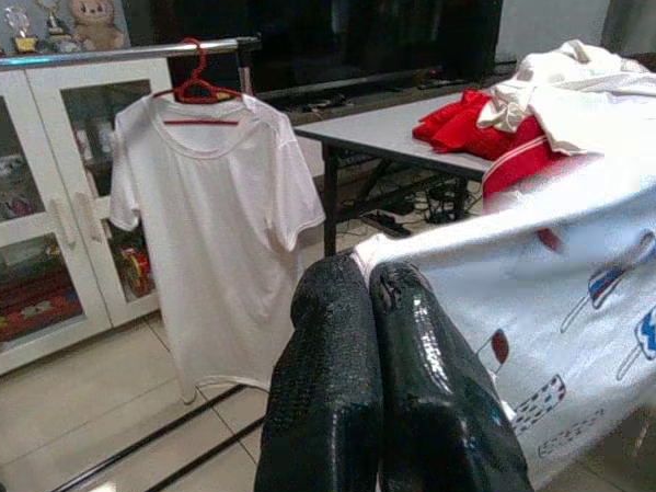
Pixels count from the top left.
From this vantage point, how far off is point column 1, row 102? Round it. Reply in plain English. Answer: Somewhere near 1.06 m.
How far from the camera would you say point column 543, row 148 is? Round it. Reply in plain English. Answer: Roughly 0.63 m.
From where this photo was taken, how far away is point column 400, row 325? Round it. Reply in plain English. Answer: The depth is 0.07 m.
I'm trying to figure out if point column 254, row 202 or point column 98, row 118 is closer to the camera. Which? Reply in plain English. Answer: It looks like point column 254, row 202 is nearer.
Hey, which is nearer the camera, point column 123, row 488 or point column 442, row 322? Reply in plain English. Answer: Point column 442, row 322 is nearer the lens.
